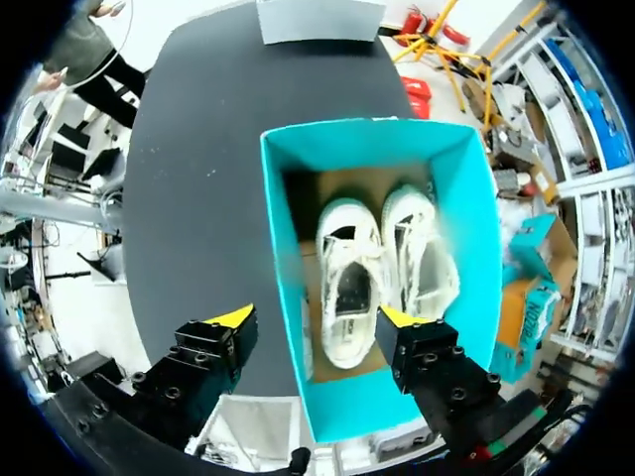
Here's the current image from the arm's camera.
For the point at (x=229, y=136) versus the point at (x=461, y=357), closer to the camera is the point at (x=461, y=357).
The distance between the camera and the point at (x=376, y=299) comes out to 27.7cm.
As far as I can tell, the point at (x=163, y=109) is 33.1cm from the camera.
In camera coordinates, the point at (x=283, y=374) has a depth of 33.4cm.
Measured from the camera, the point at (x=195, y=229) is 33.2cm away.
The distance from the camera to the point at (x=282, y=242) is 21.5cm.
